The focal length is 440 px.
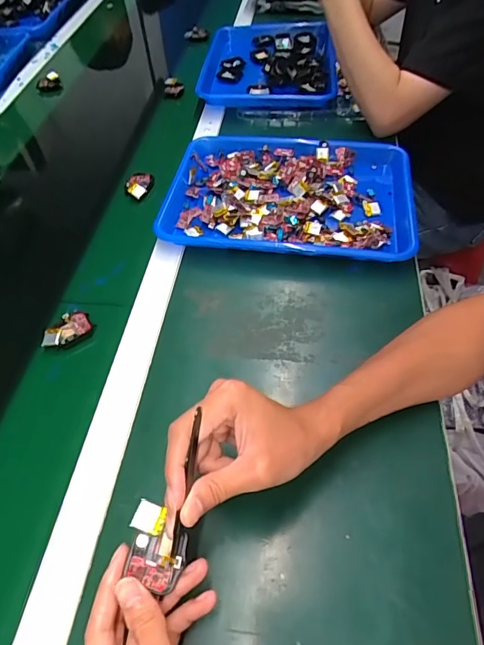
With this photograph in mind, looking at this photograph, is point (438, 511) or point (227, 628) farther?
point (438, 511)

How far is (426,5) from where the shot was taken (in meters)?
0.776

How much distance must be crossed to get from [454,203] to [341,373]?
559mm

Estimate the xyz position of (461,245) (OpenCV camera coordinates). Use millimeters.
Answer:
(460, -161, 923)

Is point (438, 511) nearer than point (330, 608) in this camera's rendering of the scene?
No

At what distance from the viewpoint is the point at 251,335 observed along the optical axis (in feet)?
1.610

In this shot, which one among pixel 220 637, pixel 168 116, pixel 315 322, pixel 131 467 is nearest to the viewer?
pixel 220 637

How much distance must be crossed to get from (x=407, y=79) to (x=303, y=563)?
0.672 meters

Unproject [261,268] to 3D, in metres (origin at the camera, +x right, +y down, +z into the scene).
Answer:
(0.026, -0.071, 0.575)

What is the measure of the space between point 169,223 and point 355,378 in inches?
13.81

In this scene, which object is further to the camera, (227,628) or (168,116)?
(168,116)

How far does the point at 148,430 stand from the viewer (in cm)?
43.0

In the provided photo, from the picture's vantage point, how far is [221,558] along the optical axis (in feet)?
1.159

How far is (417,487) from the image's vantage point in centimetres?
38.2

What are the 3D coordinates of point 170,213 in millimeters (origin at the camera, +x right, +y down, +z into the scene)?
(-99, -151, 608)

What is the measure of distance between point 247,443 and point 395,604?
0.553 feet

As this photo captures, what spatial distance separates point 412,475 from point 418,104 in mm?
571

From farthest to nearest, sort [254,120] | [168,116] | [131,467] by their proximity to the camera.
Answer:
[168,116], [254,120], [131,467]

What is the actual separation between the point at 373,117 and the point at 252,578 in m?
0.684

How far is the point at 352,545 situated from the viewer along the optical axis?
0.358 m

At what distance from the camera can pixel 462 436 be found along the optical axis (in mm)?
715

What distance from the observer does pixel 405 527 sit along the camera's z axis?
1.195ft

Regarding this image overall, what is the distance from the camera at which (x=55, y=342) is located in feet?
1.603
